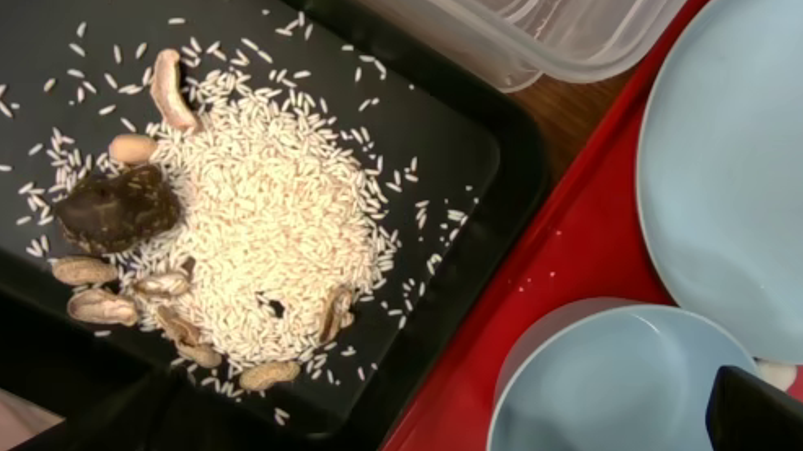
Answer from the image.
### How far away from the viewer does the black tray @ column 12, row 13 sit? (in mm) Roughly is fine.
206 millimetres

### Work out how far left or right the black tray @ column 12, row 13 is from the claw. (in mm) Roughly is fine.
174 millimetres to the left

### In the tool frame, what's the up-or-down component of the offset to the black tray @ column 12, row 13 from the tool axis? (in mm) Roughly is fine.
50 millimetres up

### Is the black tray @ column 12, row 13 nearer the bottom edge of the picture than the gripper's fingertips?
no

